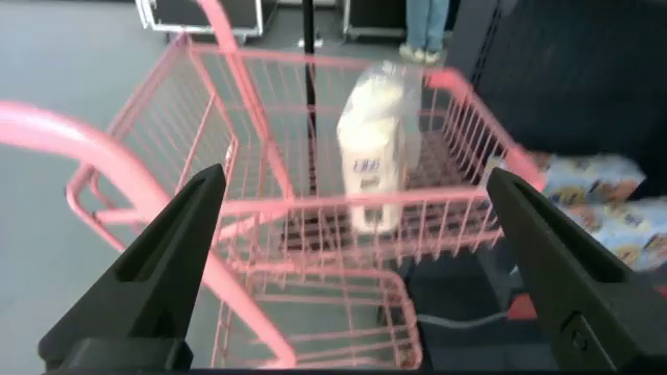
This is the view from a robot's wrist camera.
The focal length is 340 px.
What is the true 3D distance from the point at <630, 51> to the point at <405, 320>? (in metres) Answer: 0.730
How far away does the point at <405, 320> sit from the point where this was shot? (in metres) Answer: 0.903
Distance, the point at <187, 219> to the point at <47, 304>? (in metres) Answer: 1.260
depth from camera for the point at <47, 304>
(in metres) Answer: 1.015
